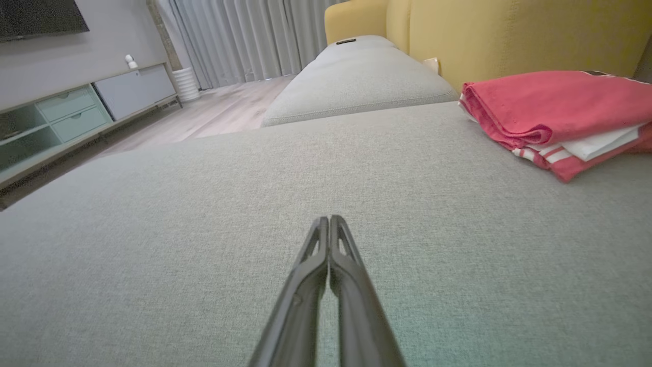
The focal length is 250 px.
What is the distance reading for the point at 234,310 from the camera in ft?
0.58

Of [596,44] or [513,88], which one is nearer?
[513,88]

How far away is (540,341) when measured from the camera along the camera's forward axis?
0.432 ft

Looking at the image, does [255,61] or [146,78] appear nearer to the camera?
[146,78]

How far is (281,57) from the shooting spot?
11.414 feet

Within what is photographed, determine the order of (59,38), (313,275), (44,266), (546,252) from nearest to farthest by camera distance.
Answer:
(313,275) → (546,252) → (44,266) → (59,38)

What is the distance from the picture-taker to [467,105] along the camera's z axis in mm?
297

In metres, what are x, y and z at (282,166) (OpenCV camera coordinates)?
(-0.052, -0.045, 0.299)

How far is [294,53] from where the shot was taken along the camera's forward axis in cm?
343.4

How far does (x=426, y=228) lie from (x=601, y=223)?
0.411 feet

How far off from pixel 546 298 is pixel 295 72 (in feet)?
13.08

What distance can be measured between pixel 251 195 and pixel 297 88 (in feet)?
2.09

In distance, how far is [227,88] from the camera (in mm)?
3516

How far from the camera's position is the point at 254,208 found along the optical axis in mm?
247

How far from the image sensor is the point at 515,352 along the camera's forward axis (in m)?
0.13

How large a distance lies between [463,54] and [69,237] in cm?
87.4

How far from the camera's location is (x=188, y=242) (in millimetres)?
229

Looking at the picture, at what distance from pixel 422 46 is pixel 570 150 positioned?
1.11m

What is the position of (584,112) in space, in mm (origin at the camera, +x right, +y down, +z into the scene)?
(248, -88, 228)

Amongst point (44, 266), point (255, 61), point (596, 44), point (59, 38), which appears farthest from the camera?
point (255, 61)

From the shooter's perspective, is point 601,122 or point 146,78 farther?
point 146,78

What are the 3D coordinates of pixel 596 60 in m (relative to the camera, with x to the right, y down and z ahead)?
(0.543, -0.289, 0.466)

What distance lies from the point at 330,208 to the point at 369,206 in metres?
0.04
